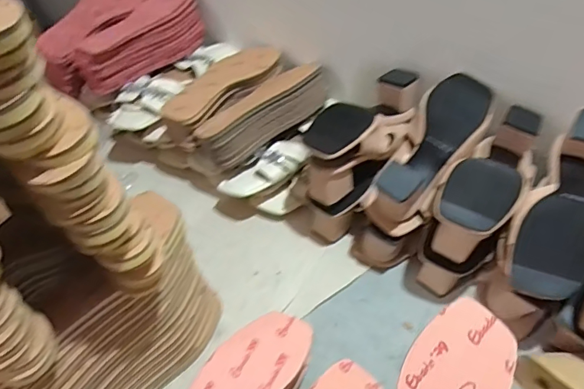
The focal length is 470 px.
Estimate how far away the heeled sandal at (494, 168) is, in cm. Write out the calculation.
Opposite edges: (532, 111), (439, 246)
Actual span ≈ 21.4 cm
Apparent span = √((532 - 439)² + (246 - 111)²) = 164 px
Distance = focal length · actual span / apparent span = 470 · 21.4 / 164 = 61.3 cm
